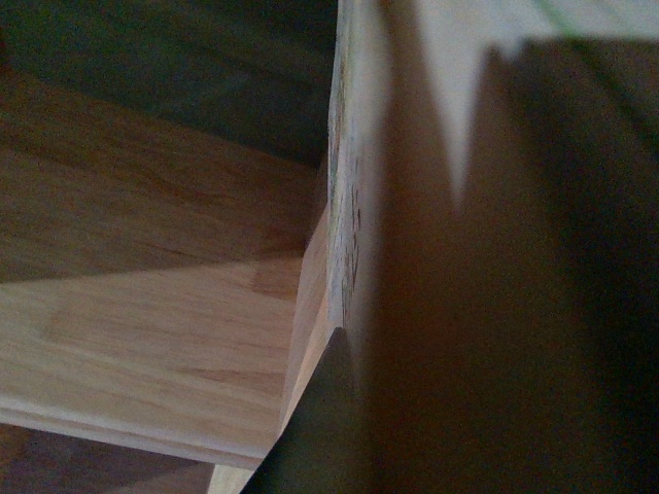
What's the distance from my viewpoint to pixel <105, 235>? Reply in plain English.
Relative to the camera, pixel <105, 235> sits at a depth of 0.305 m.

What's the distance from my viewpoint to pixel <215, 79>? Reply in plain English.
Relative to the camera, pixel <215, 79> sits at a depth of 0.423 m.

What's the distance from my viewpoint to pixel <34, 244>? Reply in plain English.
Relative to the camera, pixel <34, 244> sits at a depth of 0.279 m.

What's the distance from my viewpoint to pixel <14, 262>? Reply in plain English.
Relative to the camera, pixel <14, 262> sits at a depth of 0.265 m.

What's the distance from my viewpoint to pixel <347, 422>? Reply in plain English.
Relative to the camera, pixel <347, 422> sits at a depth of 0.072 m.

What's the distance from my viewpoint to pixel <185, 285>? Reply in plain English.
Relative to the camera, pixel <185, 285> sits at a depth of 0.298 m.

